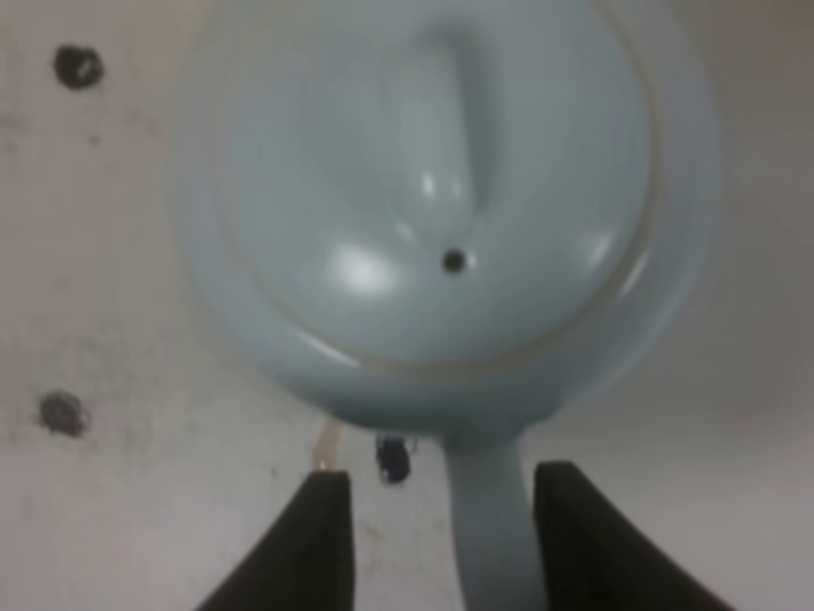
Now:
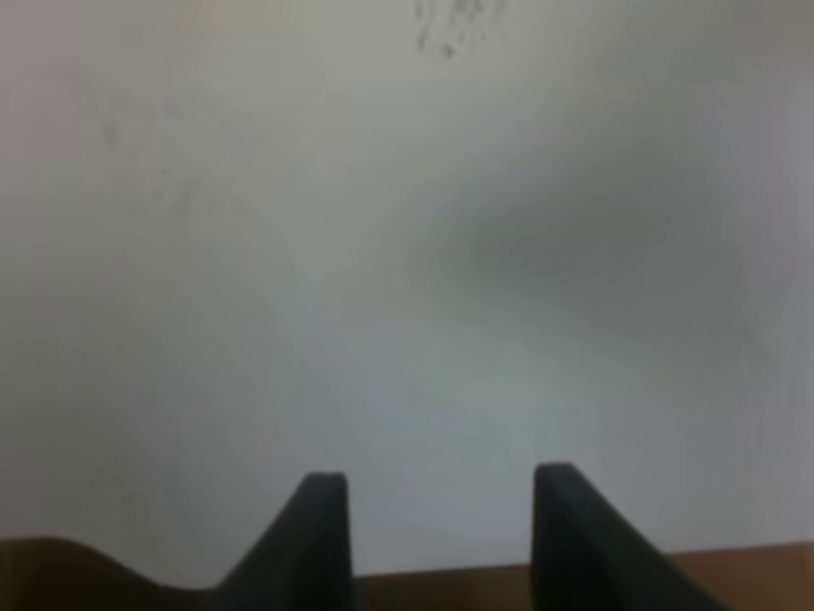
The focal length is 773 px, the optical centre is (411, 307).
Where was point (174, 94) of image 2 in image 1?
out of view
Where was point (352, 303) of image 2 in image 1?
out of view
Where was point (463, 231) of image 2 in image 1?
out of view
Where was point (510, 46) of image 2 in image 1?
out of view
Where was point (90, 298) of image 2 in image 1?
out of view
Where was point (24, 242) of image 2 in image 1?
out of view
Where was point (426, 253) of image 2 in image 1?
out of view
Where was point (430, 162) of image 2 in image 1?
out of view
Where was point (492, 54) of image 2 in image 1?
out of view
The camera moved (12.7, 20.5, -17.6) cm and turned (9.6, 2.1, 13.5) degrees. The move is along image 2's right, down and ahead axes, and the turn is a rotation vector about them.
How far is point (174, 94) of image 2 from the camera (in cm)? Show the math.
Match in image 1: out of view, so can't triangulate
Depth ≈ 32.2 cm
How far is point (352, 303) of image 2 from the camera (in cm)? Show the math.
Match in image 1: out of view, so can't triangulate
Depth ≈ 31.6 cm
